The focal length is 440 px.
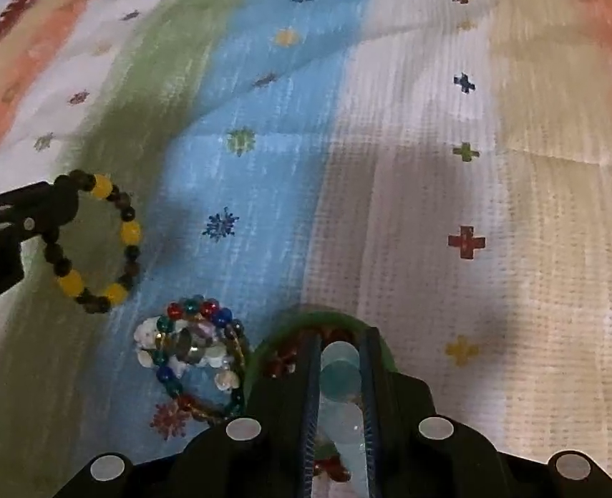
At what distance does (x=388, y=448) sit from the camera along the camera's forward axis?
0.243 ft

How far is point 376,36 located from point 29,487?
0.392m

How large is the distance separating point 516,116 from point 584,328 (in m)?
0.139

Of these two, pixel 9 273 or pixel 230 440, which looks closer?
pixel 230 440

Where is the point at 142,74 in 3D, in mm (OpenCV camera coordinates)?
(-143, -147, 339)

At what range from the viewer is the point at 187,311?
23.6 cm

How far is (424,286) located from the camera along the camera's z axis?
216mm

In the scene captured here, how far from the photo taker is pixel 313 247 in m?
0.238

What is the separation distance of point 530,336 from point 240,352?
0.477ft

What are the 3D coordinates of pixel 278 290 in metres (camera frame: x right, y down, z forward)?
(-0.015, 0.022, 0.232)

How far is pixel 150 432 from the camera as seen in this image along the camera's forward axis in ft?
0.690

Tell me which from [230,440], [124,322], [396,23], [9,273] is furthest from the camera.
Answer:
[396,23]

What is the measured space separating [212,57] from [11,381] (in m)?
0.284

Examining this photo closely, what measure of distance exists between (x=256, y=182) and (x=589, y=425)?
229 mm

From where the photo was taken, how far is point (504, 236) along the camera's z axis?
0.713 feet

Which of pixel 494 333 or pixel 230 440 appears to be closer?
pixel 230 440

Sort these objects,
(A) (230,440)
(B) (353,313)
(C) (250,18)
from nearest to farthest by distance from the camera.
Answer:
1. (A) (230,440)
2. (B) (353,313)
3. (C) (250,18)

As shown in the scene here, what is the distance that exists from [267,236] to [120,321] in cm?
10.1

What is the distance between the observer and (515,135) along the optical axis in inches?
9.52

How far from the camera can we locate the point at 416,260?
0.223 meters

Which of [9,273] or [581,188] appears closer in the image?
[9,273]

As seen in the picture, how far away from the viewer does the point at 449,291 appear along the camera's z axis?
212 mm

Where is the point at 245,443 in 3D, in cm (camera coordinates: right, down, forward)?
(-1.1, 3.5, 7.4)
